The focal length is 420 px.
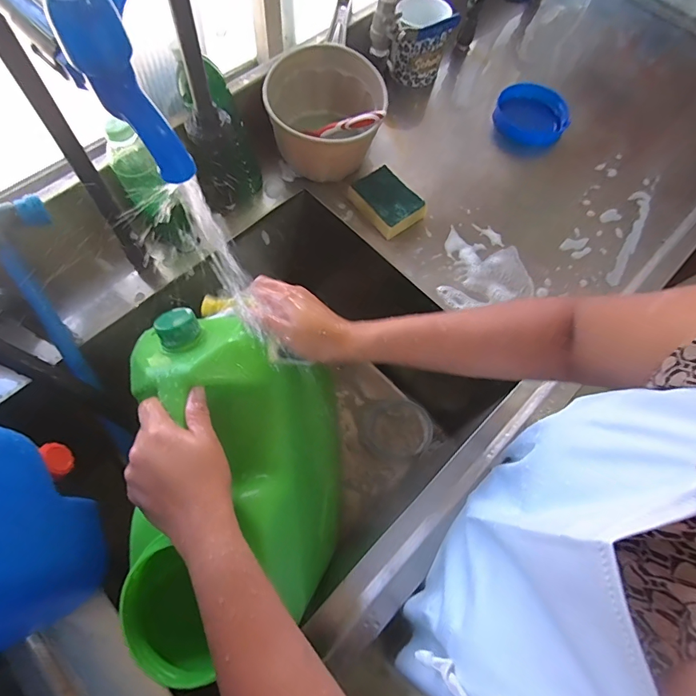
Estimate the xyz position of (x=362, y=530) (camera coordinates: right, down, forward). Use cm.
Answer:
(2.5, 33.5, 76.7)

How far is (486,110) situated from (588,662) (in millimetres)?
1083

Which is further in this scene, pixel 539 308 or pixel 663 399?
pixel 539 308

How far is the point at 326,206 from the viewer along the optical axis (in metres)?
0.630

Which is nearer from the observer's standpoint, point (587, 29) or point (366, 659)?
point (366, 659)

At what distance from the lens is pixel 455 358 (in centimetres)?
40.6

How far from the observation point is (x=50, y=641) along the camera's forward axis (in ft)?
1.293

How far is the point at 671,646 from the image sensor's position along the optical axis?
0.175m

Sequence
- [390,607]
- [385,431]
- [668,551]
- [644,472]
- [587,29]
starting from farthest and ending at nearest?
[587,29] → [385,431] → [390,607] → [644,472] → [668,551]

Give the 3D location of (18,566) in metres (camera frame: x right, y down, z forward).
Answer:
(-0.243, 0.161, 0.296)

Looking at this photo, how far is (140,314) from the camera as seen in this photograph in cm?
55.3

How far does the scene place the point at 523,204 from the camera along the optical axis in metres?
0.656

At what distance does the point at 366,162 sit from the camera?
0.664m

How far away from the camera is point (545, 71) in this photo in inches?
40.32

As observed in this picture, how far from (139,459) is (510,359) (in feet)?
1.094

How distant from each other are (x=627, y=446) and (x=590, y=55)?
108.7cm

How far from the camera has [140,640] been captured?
1.131 feet

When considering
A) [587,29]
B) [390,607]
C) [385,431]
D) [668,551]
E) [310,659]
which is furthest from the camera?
[587,29]

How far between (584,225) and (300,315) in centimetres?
50.5

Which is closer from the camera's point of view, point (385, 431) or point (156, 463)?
point (156, 463)

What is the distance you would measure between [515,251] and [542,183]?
0.513ft

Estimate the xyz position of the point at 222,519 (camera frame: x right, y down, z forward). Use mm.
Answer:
(-96, 130, 311)

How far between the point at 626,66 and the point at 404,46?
61.7 cm
